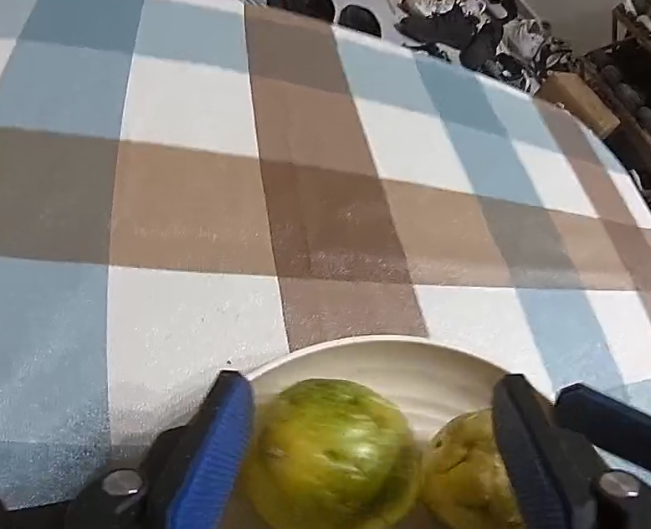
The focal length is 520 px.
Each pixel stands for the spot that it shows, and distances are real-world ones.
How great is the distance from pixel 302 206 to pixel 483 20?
1616mm

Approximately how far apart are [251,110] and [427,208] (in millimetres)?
103

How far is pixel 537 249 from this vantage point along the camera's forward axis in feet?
0.935

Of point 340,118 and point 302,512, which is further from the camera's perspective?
point 340,118

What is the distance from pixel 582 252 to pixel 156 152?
26.3 cm

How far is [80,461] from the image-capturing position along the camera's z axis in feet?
0.435

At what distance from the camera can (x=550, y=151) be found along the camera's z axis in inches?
14.50

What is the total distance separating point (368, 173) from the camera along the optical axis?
0.258m

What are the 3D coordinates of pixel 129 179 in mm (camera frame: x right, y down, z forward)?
(-79, -33, 195)

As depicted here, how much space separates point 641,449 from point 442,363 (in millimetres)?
79

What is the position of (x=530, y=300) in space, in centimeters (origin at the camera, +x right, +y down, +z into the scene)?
(10.8, 1.9, 25.6)

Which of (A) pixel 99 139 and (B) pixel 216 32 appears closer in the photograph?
(A) pixel 99 139

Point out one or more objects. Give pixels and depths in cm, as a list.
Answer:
- green fruit [335,460]: 11.5 cm
- checked table [136,192]: 19.4 cm

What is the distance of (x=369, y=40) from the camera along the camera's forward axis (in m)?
0.344

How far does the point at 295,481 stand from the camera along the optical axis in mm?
114

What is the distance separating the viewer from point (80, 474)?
13.1 cm

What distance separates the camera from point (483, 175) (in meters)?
0.305

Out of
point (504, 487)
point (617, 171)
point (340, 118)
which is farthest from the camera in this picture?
point (617, 171)
